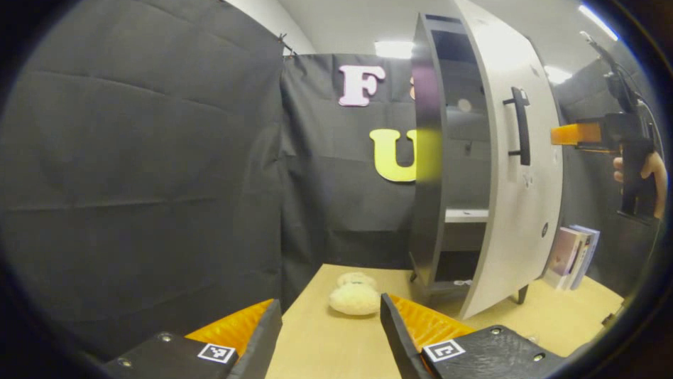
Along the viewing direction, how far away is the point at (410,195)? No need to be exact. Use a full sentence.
Relative to the camera, the point at (410,195) sits at a depth of 123 cm.
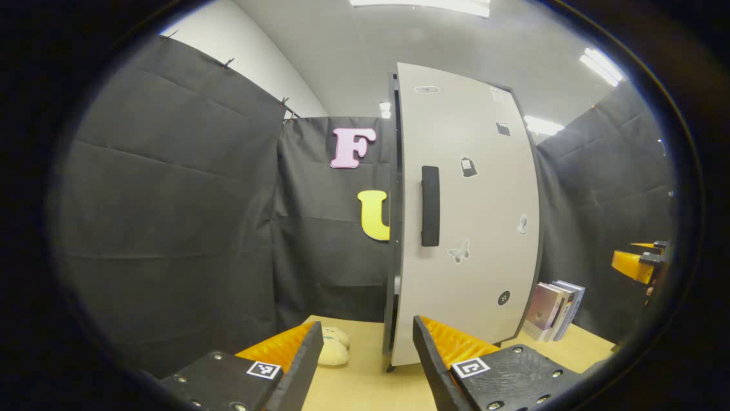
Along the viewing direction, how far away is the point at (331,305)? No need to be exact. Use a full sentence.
Relative to the camera, the point at (331,305) sits at a depth of 108 cm.
